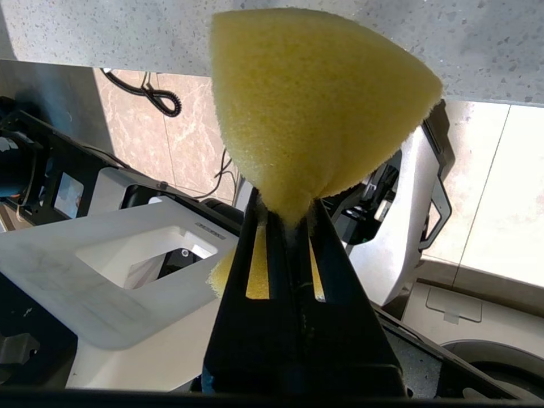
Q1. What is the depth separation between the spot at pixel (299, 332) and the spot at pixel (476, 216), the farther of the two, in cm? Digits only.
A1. 103

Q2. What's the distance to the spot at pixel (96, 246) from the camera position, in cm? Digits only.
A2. 29

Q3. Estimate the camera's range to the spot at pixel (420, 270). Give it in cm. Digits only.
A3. 128

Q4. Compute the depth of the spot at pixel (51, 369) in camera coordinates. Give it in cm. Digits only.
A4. 19

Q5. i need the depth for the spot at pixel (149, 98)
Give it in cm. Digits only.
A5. 150

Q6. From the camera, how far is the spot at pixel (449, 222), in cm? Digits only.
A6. 116

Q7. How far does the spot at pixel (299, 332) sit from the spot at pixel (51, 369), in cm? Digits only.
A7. 18

